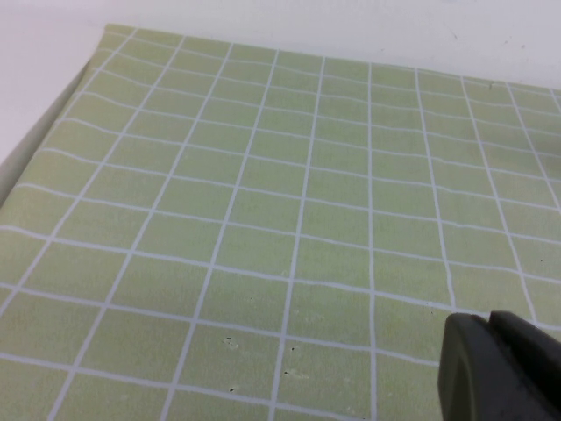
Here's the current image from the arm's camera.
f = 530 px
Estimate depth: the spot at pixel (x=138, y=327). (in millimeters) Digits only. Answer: 304
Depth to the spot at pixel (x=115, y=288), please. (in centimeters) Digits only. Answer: 32.3
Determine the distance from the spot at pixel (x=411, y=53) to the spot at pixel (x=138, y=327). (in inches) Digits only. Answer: 18.5
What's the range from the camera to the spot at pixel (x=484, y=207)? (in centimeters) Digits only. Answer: 43.8
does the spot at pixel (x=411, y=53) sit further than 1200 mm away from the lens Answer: No
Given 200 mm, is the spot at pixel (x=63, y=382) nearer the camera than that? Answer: No
